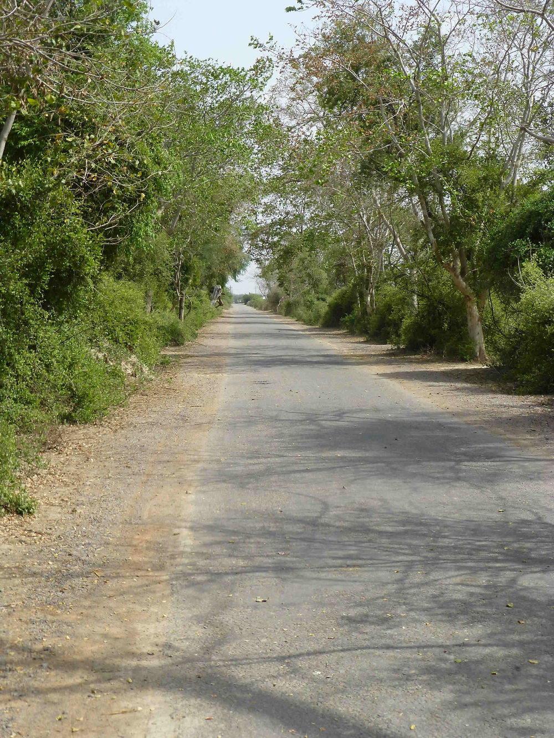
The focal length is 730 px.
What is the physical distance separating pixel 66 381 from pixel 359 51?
14.8 meters

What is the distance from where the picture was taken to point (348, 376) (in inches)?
699

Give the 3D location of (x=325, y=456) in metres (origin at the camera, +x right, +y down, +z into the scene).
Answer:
(0.59, 1.07, 8.89)

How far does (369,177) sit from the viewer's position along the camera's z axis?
2525 cm

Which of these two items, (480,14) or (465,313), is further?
(465,313)

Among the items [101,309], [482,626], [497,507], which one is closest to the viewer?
[482,626]

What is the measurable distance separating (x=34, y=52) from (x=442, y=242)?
49.5 ft

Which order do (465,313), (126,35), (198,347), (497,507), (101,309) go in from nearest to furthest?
(497,507) → (126,35) → (101,309) → (465,313) → (198,347)

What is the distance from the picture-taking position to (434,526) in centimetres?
623

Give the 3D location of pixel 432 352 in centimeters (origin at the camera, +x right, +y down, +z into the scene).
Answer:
(507, -54, 2370)

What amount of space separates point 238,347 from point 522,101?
13829 millimetres

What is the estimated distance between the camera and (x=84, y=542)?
5945 millimetres

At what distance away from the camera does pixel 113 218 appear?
12.9m

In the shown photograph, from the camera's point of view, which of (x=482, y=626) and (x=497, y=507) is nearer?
(x=482, y=626)

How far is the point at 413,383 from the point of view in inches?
651

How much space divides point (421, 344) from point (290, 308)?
172 ft

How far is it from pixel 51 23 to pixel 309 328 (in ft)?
137

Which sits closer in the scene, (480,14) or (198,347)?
(480,14)

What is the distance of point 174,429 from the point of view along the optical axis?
35.7ft

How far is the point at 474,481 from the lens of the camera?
304 inches

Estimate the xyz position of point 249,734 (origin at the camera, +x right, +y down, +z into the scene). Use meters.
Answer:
(-0.13, 1.67, 3.32)

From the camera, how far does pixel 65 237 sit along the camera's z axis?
10273 mm

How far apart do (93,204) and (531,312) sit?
8657 millimetres
